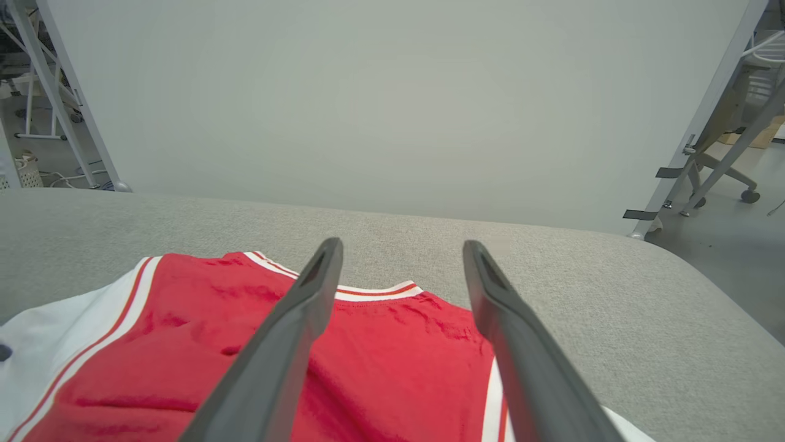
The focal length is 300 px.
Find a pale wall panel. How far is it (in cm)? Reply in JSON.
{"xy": [392, 104], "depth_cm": 54.2}
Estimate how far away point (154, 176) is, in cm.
69.0
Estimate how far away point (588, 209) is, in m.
0.610
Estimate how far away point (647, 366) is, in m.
0.217
